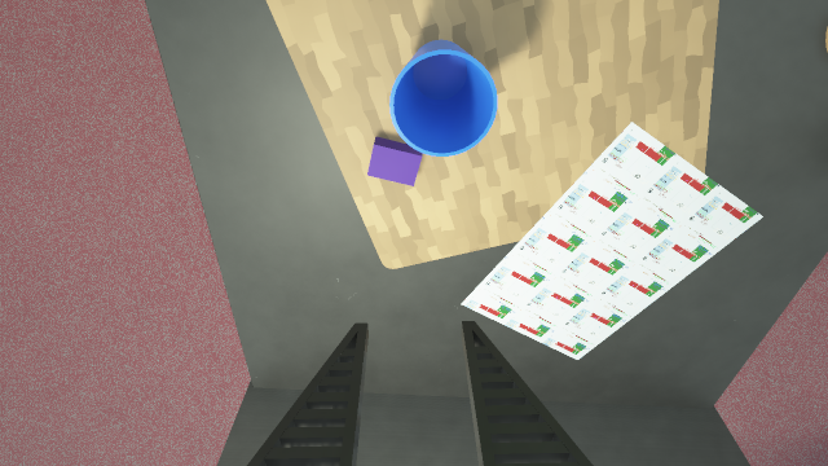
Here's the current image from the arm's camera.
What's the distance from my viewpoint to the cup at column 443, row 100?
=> about 41.6 cm
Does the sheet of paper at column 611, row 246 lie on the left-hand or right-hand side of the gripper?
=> right
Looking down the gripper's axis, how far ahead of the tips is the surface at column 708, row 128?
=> about 29.8 cm
